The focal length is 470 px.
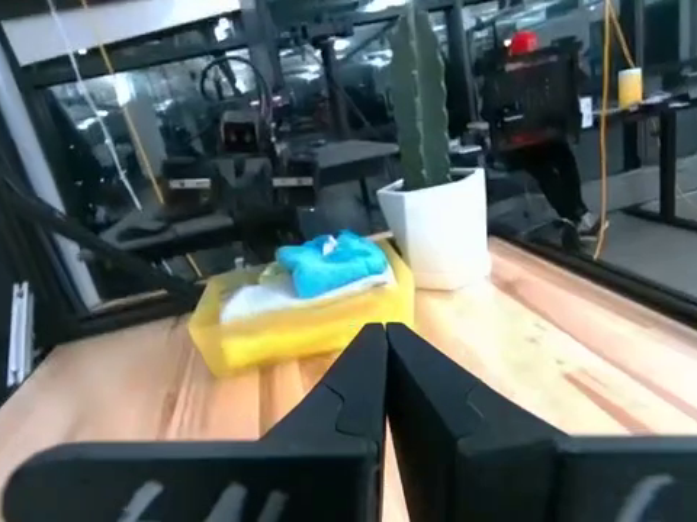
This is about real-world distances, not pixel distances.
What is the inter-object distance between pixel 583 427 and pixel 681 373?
0.111m

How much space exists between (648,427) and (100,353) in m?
0.645

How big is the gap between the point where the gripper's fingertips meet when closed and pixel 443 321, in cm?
45.9

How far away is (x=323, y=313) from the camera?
1.705 feet

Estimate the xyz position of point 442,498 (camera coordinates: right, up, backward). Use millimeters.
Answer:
(13, -33, -65)

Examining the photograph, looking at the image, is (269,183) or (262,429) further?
(269,183)

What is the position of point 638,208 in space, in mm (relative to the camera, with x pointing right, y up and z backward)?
(2028, 371, -3305)

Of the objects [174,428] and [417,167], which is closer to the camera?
[174,428]

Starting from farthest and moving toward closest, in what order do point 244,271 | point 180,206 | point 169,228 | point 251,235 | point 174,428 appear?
point 169,228 > point 251,235 > point 244,271 > point 180,206 > point 174,428

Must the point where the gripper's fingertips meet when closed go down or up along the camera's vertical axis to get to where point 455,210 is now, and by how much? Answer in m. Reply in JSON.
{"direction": "up", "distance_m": 0.082}

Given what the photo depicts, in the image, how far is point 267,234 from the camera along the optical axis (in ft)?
2.425

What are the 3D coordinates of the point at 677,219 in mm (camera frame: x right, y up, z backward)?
(2048, 257, -2938)

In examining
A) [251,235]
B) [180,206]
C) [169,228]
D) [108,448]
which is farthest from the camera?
[169,228]

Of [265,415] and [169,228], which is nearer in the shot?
[265,415]

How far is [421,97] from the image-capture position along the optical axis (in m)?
0.601

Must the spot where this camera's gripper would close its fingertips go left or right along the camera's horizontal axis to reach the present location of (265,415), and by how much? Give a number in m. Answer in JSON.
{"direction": "left", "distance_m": 0.087}

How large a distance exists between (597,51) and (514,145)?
1209mm

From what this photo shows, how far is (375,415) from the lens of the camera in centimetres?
6.5

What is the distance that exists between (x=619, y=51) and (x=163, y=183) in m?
3.248

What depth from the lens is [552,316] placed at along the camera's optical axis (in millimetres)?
516

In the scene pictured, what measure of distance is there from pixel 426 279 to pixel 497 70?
2070 mm

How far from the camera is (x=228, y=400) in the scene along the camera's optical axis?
471mm

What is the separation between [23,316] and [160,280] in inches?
7.57

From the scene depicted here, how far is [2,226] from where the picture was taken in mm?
661

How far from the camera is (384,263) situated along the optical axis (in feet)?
1.793

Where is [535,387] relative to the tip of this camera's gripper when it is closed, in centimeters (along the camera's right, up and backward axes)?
(15.2, -9.1, -29.9)

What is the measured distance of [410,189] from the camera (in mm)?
657
